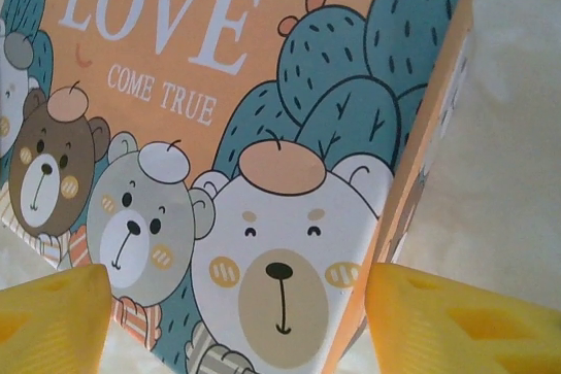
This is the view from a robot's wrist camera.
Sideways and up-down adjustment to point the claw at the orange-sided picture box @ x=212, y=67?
Left by 0.3 inches and up by 1.6 inches
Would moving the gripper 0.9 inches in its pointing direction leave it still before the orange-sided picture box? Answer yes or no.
Yes
